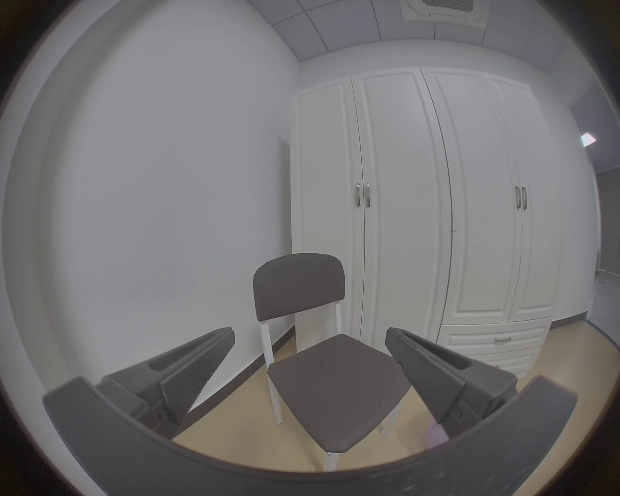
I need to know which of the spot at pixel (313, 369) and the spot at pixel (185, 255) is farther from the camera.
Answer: the spot at pixel (185, 255)
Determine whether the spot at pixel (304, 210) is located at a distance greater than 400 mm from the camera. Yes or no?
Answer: yes
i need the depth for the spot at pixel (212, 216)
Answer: 703 mm
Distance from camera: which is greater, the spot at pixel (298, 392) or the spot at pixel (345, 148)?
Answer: the spot at pixel (345, 148)
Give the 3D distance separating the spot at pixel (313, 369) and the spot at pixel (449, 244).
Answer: 740 mm
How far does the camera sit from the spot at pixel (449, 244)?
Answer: 596 mm
